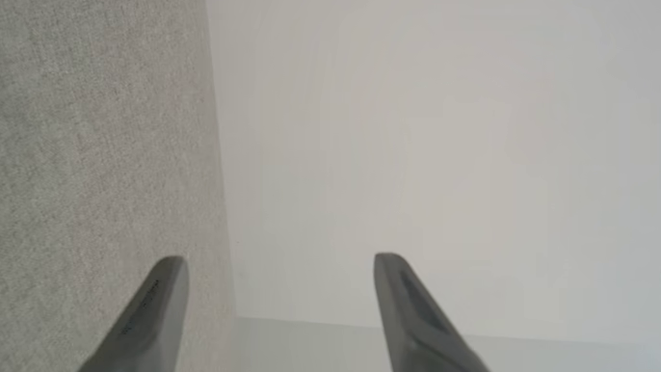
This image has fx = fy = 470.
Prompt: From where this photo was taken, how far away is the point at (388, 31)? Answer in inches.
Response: Roughly 21.6 inches.

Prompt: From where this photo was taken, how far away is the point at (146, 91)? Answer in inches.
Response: Roughly 9.2 inches.

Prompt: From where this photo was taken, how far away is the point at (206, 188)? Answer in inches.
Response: Roughly 13.9 inches.

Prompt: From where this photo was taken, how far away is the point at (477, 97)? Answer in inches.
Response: Roughly 22.2 inches.

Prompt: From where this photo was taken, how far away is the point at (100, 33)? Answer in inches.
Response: Roughly 7.4 inches.

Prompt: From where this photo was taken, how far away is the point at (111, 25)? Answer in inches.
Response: Roughly 7.7 inches.

